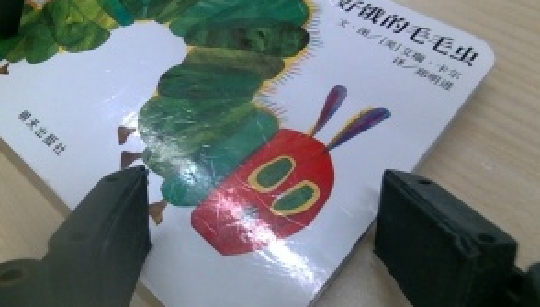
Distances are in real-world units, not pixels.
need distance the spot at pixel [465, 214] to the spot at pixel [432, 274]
approximately 0.012 m
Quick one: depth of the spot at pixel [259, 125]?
approximately 0.125 m
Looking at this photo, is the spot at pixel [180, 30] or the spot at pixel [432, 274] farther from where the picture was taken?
the spot at pixel [180, 30]
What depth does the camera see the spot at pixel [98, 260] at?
approximately 0.061 m
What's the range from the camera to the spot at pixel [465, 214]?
approximately 0.075 m
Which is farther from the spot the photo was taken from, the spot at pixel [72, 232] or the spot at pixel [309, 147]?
the spot at pixel [309, 147]
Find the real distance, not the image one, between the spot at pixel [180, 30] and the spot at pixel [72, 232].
approximately 0.104 m
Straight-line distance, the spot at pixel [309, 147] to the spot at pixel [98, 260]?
approximately 0.074 m
